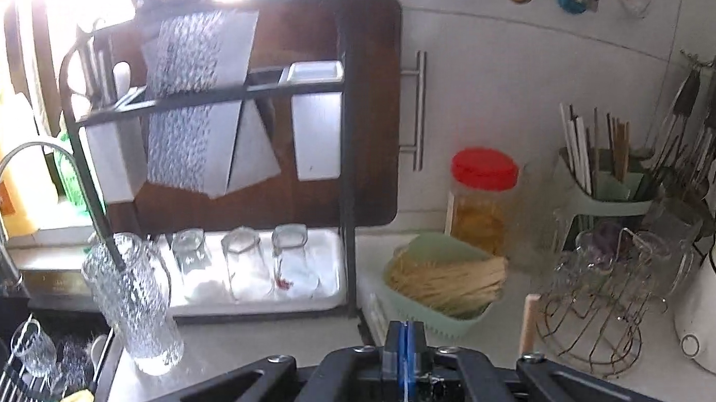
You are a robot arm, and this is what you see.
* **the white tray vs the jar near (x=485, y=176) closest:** the jar
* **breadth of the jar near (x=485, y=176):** 9 cm
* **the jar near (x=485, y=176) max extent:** 14 cm
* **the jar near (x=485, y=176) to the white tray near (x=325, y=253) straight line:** 26 cm
